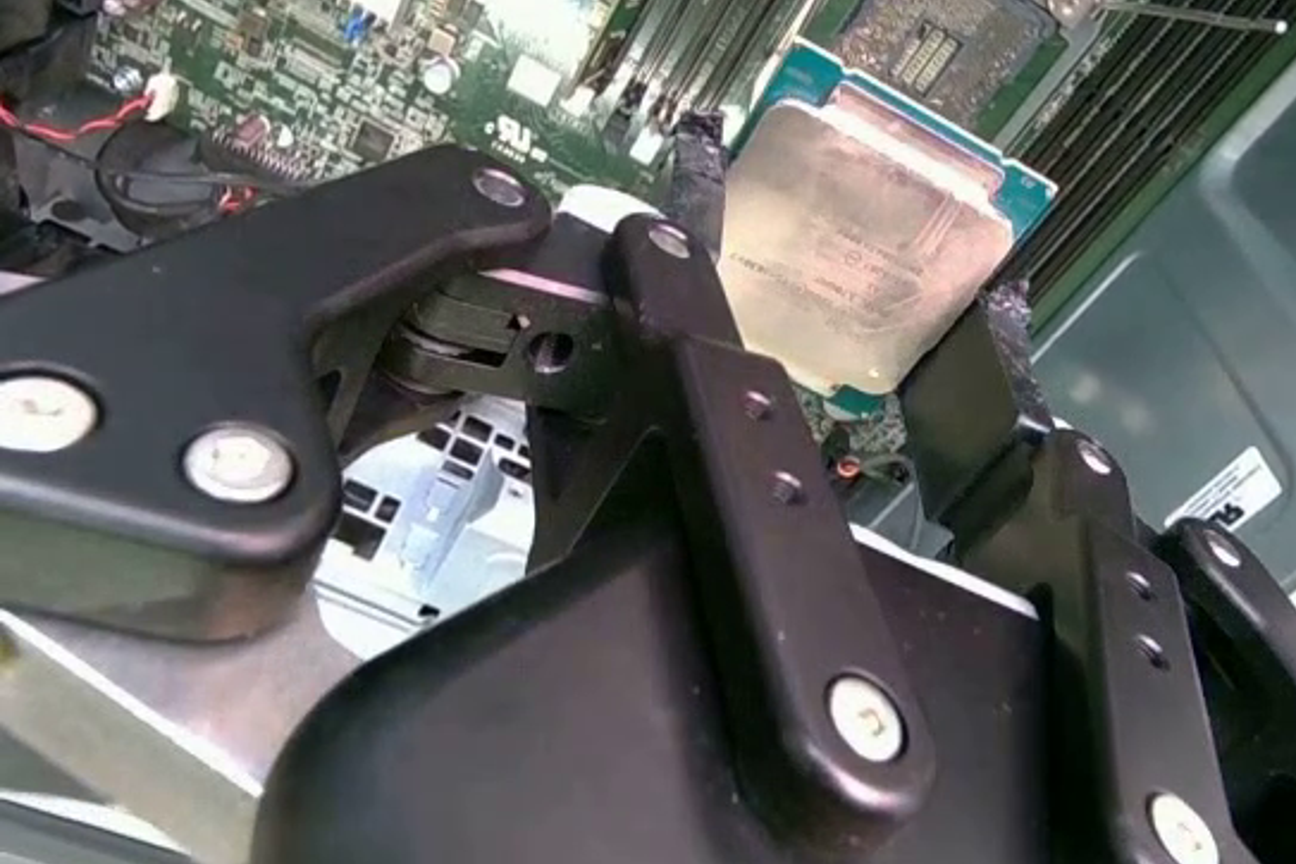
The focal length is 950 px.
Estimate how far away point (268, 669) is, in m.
0.061
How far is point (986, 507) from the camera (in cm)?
12.7
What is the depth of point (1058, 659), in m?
0.085
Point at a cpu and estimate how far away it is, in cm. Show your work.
Pixel: (889, 218)
Edge pixels: (729, 168), (965, 304)
Apparent size = √((965 - 729)² + (304 - 168)²) = 272 px
Real size ≈ 4.2 cm
Distance from the camera = focal length · real size / apparent size = 950 · 4.2 / 272 = 14.7 cm
